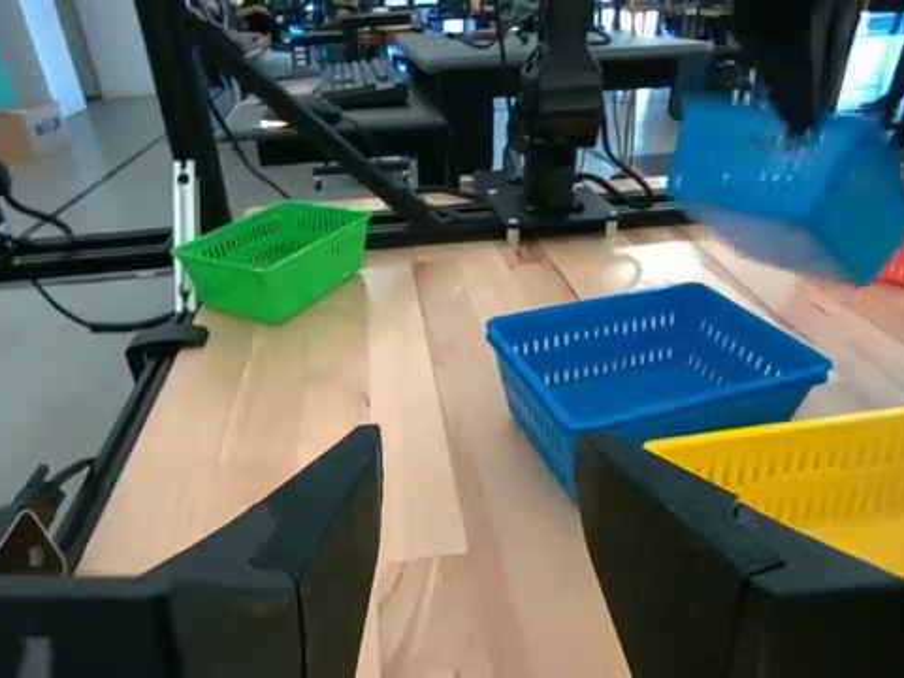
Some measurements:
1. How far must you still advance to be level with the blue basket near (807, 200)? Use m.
0.217
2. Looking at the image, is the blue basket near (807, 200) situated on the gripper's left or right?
right
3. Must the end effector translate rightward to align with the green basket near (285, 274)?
No
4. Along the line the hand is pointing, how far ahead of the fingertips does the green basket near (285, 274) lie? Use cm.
38.4
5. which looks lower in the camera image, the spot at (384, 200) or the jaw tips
The jaw tips
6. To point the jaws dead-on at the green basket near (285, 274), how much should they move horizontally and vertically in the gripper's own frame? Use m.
left: 0.126, then down: 0.065
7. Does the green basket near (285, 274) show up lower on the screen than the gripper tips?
No
